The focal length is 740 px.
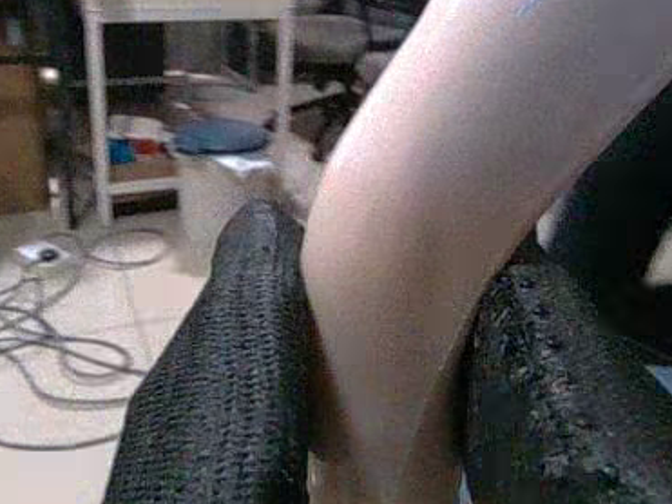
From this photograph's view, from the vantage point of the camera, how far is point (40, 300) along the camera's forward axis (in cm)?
145.8

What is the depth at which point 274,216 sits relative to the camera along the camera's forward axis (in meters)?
0.091

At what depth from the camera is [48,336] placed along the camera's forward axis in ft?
4.475

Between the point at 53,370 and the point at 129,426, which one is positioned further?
the point at 53,370

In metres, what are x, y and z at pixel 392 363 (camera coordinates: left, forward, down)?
(-0.006, 0.077, 0.011)

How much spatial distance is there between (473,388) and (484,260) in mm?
14

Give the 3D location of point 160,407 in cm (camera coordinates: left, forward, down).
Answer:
(1.5, 6.3, 1.3)

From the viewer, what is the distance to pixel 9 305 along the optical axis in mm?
1439

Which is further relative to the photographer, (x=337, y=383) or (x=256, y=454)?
(x=337, y=383)

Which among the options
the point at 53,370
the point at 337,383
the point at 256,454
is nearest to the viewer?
the point at 256,454

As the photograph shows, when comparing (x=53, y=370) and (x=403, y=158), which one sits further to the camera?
(x=53, y=370)

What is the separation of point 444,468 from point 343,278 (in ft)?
0.086

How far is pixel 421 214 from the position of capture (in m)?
0.071

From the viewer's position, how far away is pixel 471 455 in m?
0.075

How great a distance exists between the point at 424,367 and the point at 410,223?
1.5cm

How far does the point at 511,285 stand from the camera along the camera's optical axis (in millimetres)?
77

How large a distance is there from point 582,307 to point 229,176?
150.7 cm

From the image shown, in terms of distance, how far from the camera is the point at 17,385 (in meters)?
1.243

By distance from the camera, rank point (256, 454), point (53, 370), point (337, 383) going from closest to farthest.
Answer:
point (256, 454) → point (337, 383) → point (53, 370)

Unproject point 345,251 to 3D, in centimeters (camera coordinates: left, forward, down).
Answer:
(-0.1, 7.5, 0.0)

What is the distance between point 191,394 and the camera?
0.206 feet

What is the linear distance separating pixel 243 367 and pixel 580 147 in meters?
0.037
